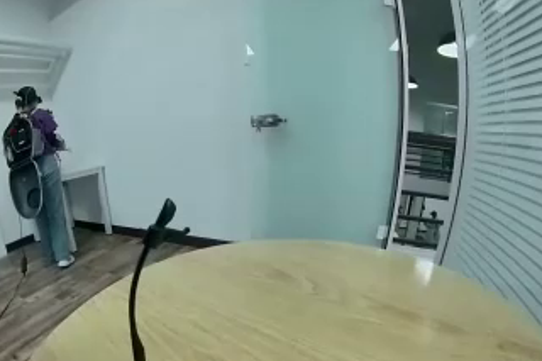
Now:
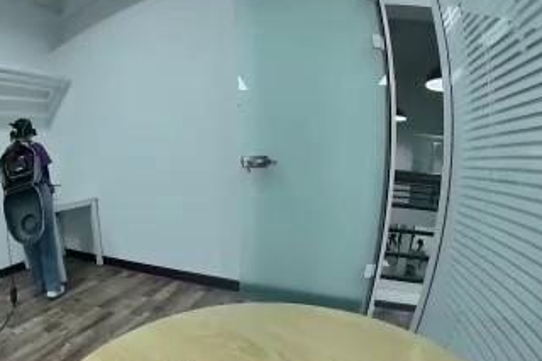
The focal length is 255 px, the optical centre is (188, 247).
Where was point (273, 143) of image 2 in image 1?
[283, 102]
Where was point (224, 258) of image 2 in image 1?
[234, 220]
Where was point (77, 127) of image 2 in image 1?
[81, 95]
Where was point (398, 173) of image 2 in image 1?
[412, 135]
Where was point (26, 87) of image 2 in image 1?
[26, 58]
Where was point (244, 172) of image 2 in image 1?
[254, 131]
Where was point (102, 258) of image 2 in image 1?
[111, 227]
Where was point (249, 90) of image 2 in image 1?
[257, 53]
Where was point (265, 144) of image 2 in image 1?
[274, 103]
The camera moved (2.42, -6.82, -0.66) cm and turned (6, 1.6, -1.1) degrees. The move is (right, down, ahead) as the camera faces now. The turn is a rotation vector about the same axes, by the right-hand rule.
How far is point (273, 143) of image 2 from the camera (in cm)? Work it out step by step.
Match in image 1: (283, 102)
Lens distortion: too large to triangulate
Depth ≈ 150.5 cm
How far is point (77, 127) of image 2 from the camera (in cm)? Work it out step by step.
Match in image 1: (81, 95)
Lens distortion: too large to triangulate
Depth ≈ 239.9 cm
